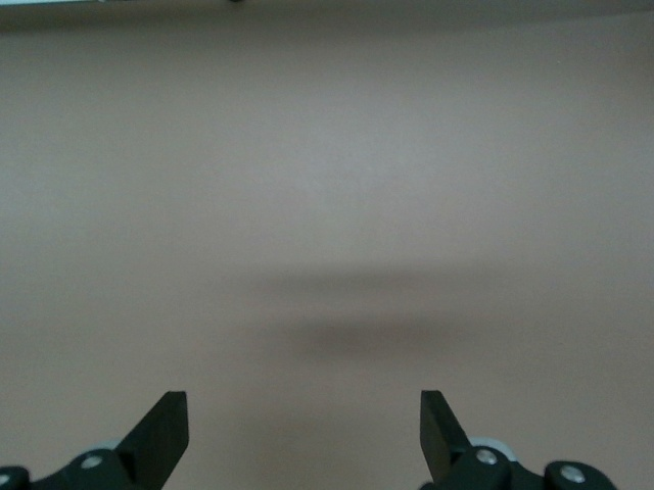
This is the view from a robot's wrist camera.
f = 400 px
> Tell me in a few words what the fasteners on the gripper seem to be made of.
Shiny metal
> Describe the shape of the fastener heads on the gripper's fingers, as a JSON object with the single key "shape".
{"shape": "round"}
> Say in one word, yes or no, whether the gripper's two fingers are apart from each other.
Yes
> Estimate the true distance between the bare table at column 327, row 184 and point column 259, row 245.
11.9 centimetres
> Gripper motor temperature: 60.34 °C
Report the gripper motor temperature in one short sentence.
The gripper motor temperature is 60.34 °C.
